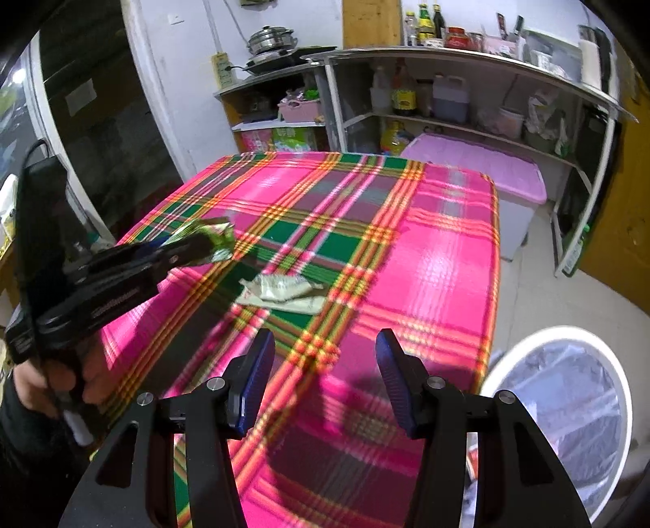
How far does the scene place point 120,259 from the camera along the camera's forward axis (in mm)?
155

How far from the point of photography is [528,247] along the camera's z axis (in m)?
0.813

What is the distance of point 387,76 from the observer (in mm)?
839

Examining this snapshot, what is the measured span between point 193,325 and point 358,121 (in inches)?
42.97

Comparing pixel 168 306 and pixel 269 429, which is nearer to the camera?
pixel 269 429

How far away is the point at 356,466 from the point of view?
4.57 inches

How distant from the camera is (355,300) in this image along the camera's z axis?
0.199 m

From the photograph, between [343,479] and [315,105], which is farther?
[315,105]

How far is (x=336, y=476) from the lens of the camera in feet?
0.373

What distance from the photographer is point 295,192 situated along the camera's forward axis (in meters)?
0.338

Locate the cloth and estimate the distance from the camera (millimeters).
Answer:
(426, 252), 219 millimeters

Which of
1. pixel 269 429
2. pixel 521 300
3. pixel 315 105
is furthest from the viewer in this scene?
pixel 315 105

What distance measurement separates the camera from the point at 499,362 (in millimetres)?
157

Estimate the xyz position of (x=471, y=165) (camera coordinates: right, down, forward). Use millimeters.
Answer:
(502, -367, 686)

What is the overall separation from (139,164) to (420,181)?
3.390 meters

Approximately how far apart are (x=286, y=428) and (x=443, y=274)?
0.568 ft

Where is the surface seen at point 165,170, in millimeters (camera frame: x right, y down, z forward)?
(-1883, -1217, 2355)

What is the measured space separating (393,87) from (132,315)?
4.014 ft
